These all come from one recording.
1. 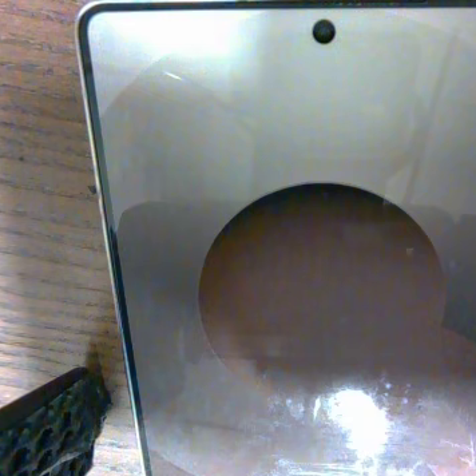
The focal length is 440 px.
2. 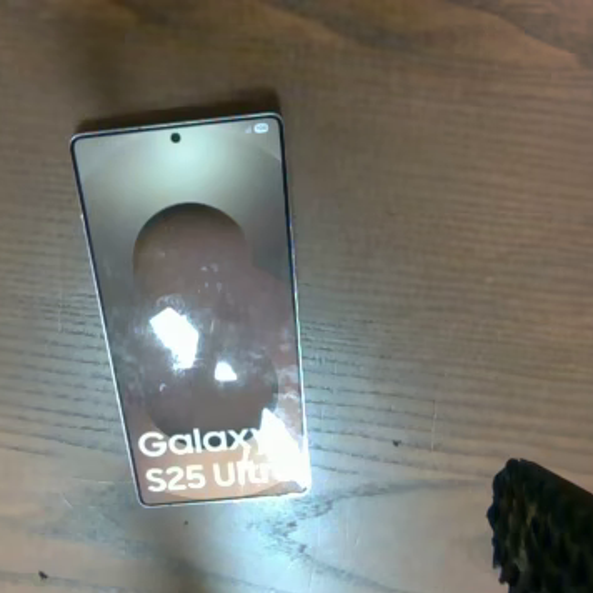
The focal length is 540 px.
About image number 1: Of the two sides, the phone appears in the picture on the right.
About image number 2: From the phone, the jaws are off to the right as seen in the photo.
